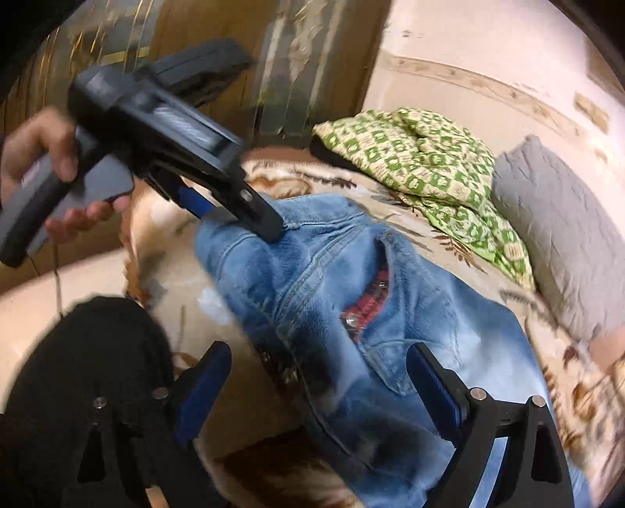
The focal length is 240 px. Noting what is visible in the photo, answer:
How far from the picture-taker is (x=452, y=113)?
2.348 ft

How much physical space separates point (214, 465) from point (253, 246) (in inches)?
5.79

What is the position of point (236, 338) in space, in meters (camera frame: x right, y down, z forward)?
(-0.060, 0.048, 0.171)

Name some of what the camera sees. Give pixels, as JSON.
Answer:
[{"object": "jeans", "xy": [313, 274]}, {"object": "leafy blanket", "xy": [566, 375]}, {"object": "grey pillow", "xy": [566, 235]}]

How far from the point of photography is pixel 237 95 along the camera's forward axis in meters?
0.680

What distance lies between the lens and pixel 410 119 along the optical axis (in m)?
0.560

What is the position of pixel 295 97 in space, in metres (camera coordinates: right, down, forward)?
(-0.088, -0.750, 0.809)

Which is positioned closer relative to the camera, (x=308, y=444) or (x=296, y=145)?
(x=308, y=444)

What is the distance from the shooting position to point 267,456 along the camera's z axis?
116 mm

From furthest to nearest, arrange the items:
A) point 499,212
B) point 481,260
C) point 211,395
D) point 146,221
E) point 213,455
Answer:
point 499,212
point 481,260
point 146,221
point 213,455
point 211,395

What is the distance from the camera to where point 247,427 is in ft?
0.417

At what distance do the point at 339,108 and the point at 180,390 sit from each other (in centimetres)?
122.8

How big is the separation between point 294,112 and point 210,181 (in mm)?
990

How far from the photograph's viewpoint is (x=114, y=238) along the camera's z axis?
2.352 feet

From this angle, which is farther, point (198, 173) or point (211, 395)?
point (198, 173)

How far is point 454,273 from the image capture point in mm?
330

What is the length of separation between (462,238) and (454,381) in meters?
0.457

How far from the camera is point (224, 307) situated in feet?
0.615
